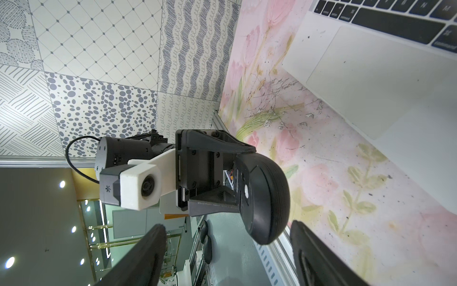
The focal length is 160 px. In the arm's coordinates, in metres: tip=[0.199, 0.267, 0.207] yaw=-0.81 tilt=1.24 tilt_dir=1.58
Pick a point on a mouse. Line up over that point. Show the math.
Mouse: at (267, 192)
Spot straight below the gripper: (264, 226)
Offset right in the image ≈ 0.006 m
Offset up in the image ≈ 0.021 m
Image right, in the arm's axes = (cos(yaw), sin(yaw)) = (cos(-0.81), sin(-0.81)) = (0.689, -0.724)
Image up, in the arm's axes = (-sin(yaw), cos(yaw)) = (0.724, 0.689)
Move = offset right × image right + offset up × image up = 0.006 × (0.689, -0.724) + 0.021 × (0.724, 0.689) = (0.019, 0.010) m
Target = tip + move = (0.199, 0.267) + (0.019, 0.010) = (0.218, 0.277) m
Length of the move = √(0.019² + 0.010²) = 0.021 m
Lined up before the move (within 0.02 m)? 0.021 ≥ 0.02, so no
